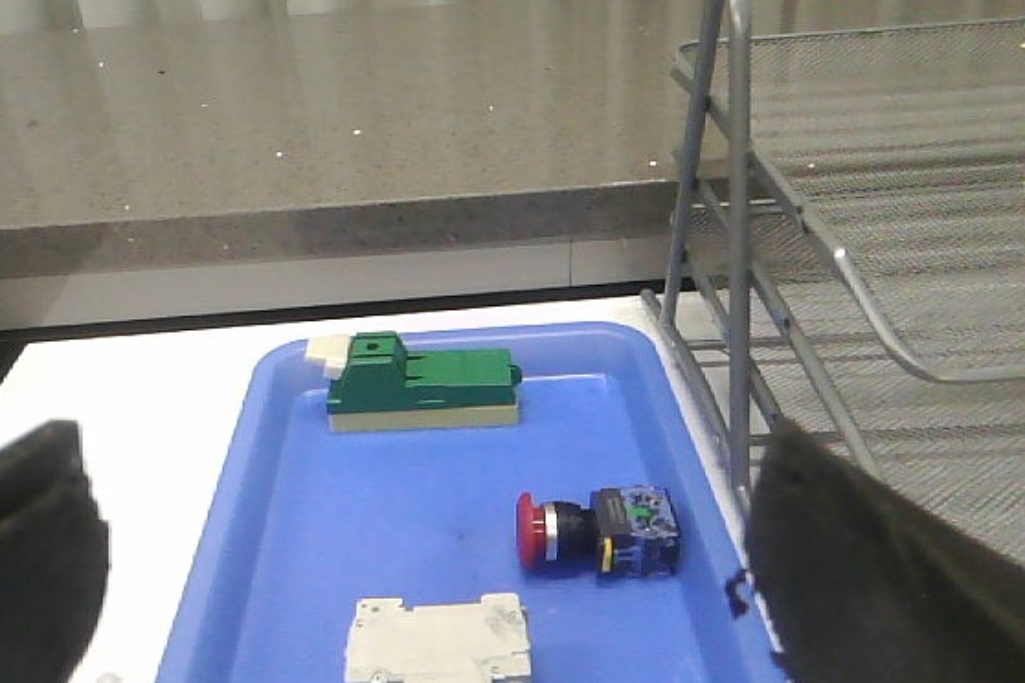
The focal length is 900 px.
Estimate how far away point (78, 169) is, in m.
0.738
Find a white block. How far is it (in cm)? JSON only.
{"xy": [434, 665], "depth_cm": 36.8}
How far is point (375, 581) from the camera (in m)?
0.454
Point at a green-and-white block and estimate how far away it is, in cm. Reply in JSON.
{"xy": [421, 390], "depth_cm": 54.5}
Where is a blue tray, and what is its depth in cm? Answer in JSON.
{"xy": [292, 625], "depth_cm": 43.3}
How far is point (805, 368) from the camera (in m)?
0.382
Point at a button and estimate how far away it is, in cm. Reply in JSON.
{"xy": [601, 531], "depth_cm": 43.3}
